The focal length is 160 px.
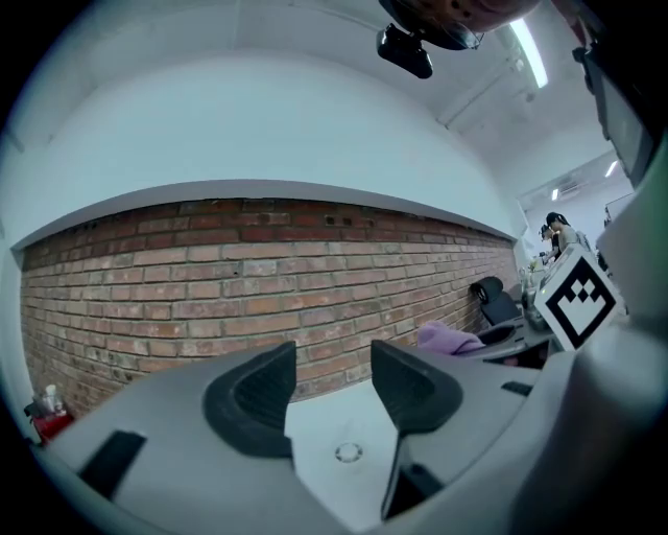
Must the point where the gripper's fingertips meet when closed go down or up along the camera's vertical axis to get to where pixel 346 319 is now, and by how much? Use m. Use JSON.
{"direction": "down", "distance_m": 0.139}

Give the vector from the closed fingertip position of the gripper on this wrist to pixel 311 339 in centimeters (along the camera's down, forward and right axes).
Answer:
(18.8, 36.9, -8.6)

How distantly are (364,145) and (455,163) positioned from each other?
1058mm

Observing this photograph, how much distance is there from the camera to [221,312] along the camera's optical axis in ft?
1.317

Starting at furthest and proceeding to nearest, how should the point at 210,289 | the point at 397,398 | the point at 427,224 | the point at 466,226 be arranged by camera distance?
the point at 466,226 > the point at 427,224 > the point at 210,289 > the point at 397,398

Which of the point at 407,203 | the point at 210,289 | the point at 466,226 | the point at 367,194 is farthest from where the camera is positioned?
the point at 466,226

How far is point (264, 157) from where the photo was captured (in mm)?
403

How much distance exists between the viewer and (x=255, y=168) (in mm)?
385

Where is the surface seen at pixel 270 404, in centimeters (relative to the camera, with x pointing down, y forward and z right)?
(7.7, 6.6, -3.6)

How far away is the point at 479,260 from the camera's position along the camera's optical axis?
3.354 feet

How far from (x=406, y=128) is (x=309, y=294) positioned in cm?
122.2

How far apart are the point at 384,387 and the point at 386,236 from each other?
67.7 centimetres

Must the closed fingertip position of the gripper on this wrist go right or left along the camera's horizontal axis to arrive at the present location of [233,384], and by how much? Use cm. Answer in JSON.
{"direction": "left", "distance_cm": 4.9}

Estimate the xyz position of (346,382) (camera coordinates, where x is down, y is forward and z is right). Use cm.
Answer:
(41.9, 47.8, 3.8)

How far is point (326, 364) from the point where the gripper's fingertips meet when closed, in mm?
460

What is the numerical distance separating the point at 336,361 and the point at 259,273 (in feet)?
1.289

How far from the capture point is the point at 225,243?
0.448 metres

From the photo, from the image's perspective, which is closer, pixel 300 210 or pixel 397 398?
pixel 397 398

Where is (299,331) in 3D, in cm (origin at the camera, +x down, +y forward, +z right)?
(21.3, 47.1, -11.6)

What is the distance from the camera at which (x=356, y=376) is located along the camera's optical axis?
1.627 feet

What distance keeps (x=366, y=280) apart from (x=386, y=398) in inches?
21.25

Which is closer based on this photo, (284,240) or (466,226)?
(284,240)

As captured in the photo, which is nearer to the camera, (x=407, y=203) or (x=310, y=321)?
(x=310, y=321)

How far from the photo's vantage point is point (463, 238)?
3.212ft

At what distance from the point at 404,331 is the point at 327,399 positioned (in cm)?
40.6

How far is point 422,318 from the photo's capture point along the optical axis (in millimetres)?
660

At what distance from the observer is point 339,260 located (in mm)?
577
